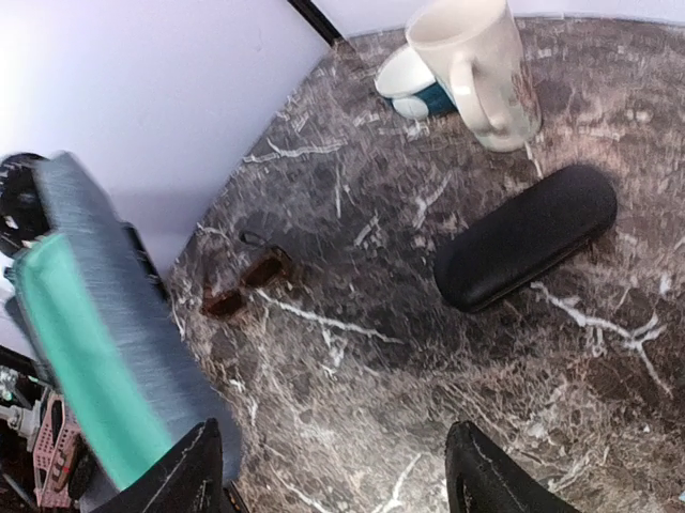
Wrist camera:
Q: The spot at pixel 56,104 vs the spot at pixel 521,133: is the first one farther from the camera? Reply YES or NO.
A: YES.
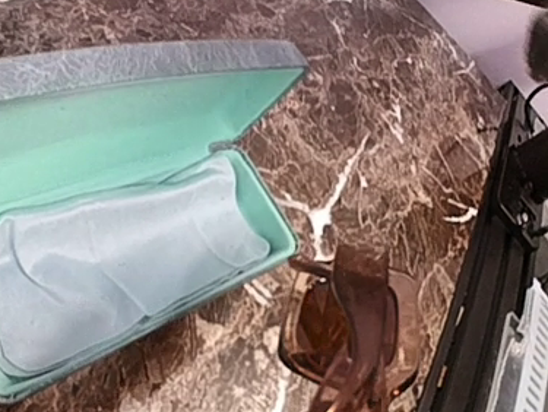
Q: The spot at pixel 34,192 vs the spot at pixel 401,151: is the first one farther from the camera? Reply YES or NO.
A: NO.
